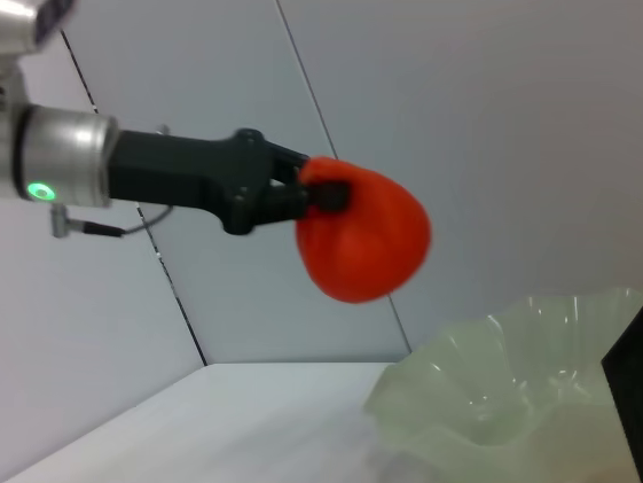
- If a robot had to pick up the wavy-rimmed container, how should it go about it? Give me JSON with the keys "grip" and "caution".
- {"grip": "Close the fingers gently on one part of the rim and lift slowly, keeping it level.", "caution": "The rim looks thin and could be fragile, so avoid squeezing hard or knocking it."}
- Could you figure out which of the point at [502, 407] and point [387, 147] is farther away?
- Point [387, 147].
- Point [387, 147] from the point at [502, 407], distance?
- 9.7 inches.
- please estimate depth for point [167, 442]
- 28.7 inches.
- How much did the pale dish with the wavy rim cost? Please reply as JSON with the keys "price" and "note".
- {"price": null, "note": "The photo can't show what the dish cost, so I can't tell."}
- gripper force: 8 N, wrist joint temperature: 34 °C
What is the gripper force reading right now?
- It reads 8 N.
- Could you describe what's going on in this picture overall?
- A robot arm with a black gripper is holding a rounded red object in the air. Below and to the right is a pale, greenish-white container with a wavy rim, on a white surface. Plain grey-white panels stand behind them, with dark seams between them.
